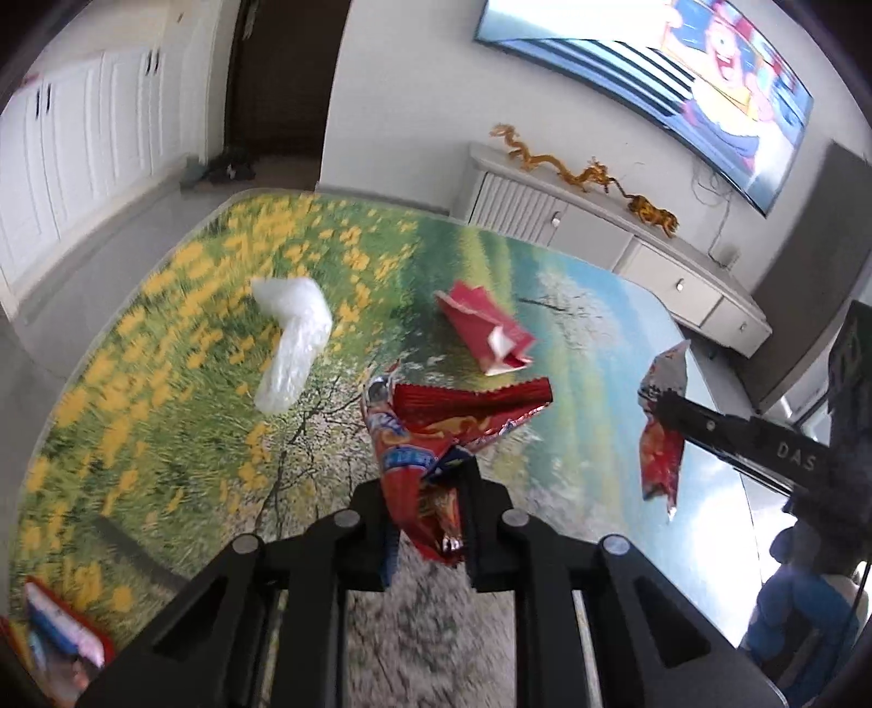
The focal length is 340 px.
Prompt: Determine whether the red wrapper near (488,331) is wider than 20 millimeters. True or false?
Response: True.

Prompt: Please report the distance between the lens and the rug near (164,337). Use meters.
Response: 0.171 meters.

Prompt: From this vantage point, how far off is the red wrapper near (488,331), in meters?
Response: 0.201 meters.

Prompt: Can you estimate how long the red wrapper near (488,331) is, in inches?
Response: 2.9 inches.

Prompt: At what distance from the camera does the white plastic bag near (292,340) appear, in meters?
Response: 0.163 meters.

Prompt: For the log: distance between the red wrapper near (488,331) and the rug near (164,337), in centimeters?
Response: 21.6 centimeters.

